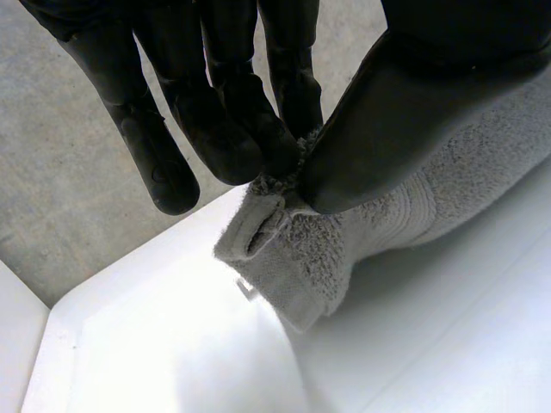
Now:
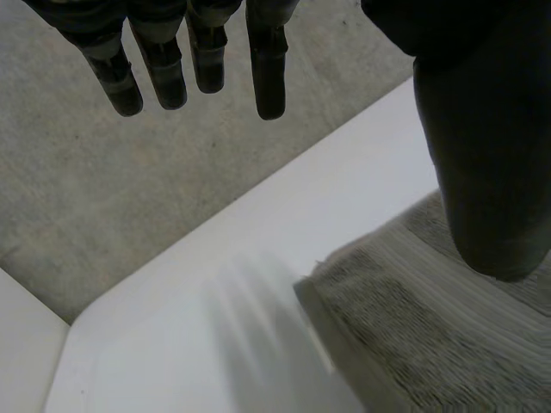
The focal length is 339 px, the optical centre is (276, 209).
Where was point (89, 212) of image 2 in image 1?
[76, 209]
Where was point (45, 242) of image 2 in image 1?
[34, 233]
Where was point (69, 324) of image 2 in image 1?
[49, 308]
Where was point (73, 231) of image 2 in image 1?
[61, 225]
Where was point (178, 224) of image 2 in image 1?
[153, 224]
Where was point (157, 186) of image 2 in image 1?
[137, 189]
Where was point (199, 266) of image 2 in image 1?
[172, 254]
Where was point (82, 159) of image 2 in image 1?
[74, 163]
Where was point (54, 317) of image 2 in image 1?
[37, 299]
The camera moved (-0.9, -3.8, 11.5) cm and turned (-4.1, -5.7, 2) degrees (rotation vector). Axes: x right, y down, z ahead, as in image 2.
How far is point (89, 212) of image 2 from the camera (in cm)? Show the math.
Same point in image 1: (76, 209)
Lens distortion: small
Corrected for the turn = (76, 209) rotated by (4.1, 5.7, -2) degrees = (118, 191)
Shift in x = 118 − 89 = 29 px
Pixels from centre = 118 − 276 = -158 px
Depth = (focal length × move right − pixels from centre × move ahead) / shift = (339 × (-0.9) − (-158) × 11.5) / 29 = (-305.1 − (-1817)) / 29 = 1511.9 / 29 = 52.1 cm
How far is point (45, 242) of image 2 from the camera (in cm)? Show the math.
Same point in image 1: (34, 233)
Lens distortion: small
Corrected for the turn = (34, 233) rotated by (4.1, 5.7, -2) degrees = (83, 215)
Shift in x = 83 − 45 = 38 px
Pixels from centre = 83 − 276 = -193 px
Depth = (focal length × move right − pixels from centre × move ahead) / shift = (339 × (-0.9) − (-193) × 11.5) / 38 = (-305.1 − (-2219.5)) / 38 = 1914.4 / 38 = 50.4 cm
